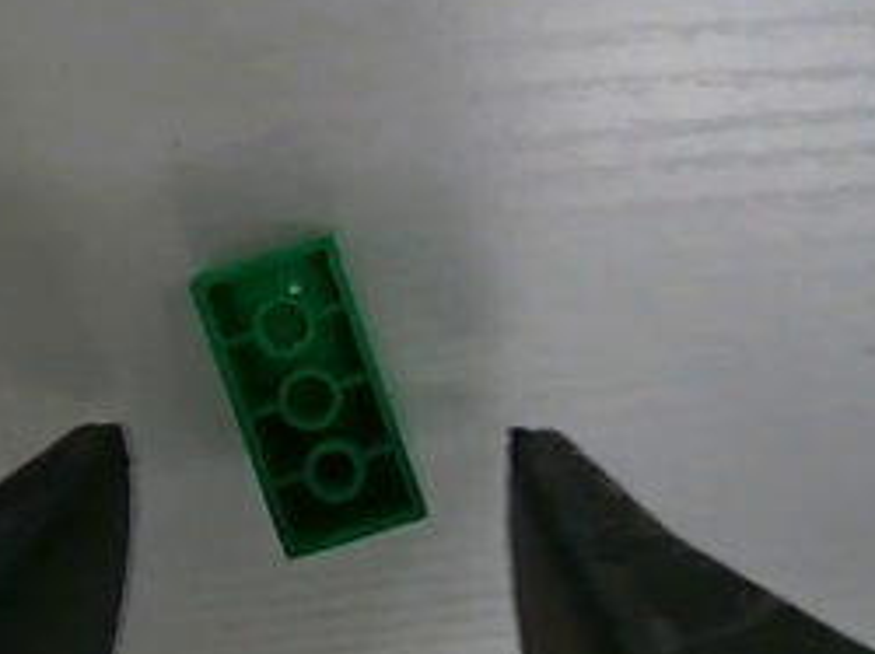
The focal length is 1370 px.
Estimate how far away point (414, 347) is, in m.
0.16
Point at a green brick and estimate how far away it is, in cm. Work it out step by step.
Location: (278, 313)
Edge pixels: (259, 256), (360, 536)
Size in the image = √((360 - 259)² + (536 - 256)²) = 298 px
Real size ≈ 3.2 cm
Depth = focal length · real size / size in the image = 1370 · 3.2 / 298 = 14.7 cm
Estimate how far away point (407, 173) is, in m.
0.14
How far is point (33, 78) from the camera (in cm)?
13.6
